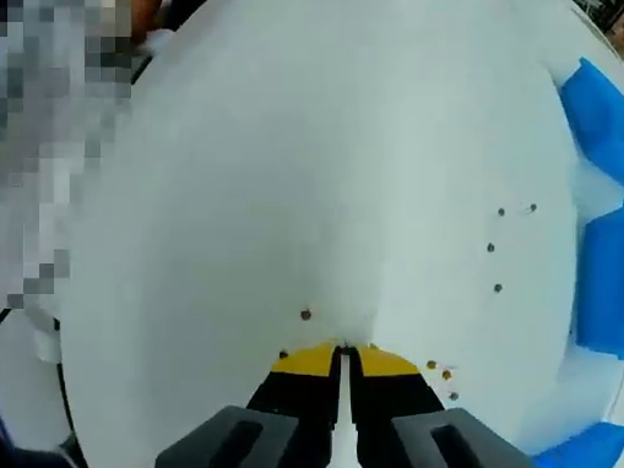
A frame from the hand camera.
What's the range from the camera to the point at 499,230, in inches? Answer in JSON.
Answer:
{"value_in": 5.1}
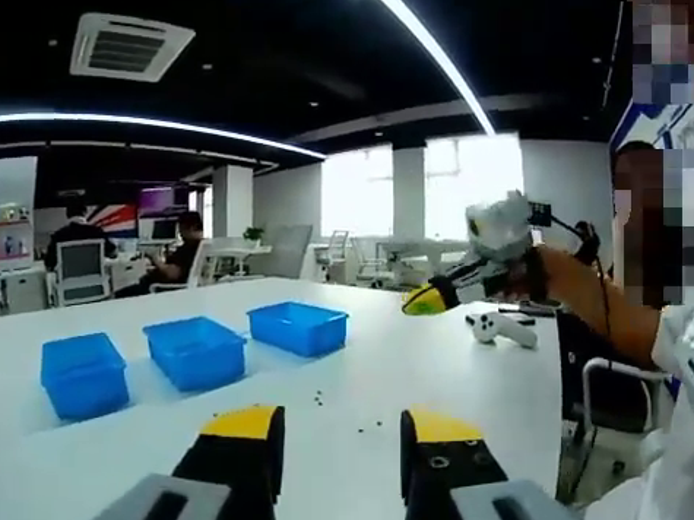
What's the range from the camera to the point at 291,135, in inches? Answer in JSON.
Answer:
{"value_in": 184.1}
